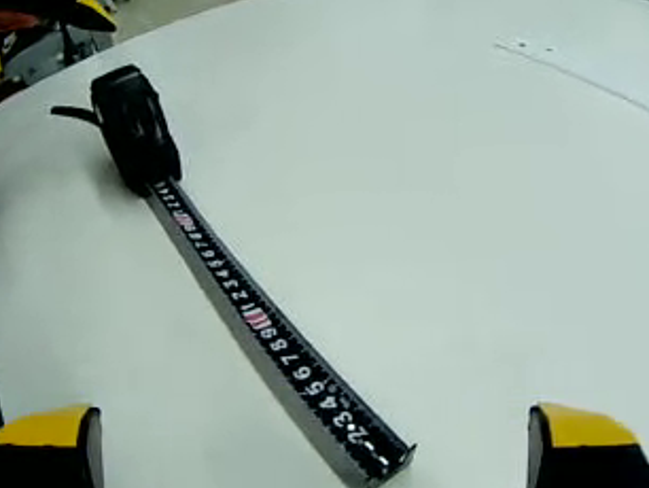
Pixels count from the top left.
- Need depth of the blade seen at column 264, row 325 from the camera. In cm, please.
- 22.3 cm
- depth of the surface at column 558, row 298
In cm, please.
- 22.8 cm
- What is the direct line distance between the blade seen at column 264, row 325 and the case seen at column 134, row 124 in cm?
- 17.6 cm
- Out of the surface at column 278, row 478 and the case seen at column 134, row 124, which one is the farther away?
- The case seen at column 134, row 124
- checking depth order, the surface at column 474, row 257 or the surface at column 527, row 49 nearer the camera?
- The surface at column 474, row 257
- distance from camera to the surface at column 370, row 476 in cm?
- 16.2 cm
- What is the depth value of the surface at column 452, row 329 in cm?
- 22.3 cm
- please estimate depth for the surface at column 599, row 279
In cm, please.
- 23.2 cm
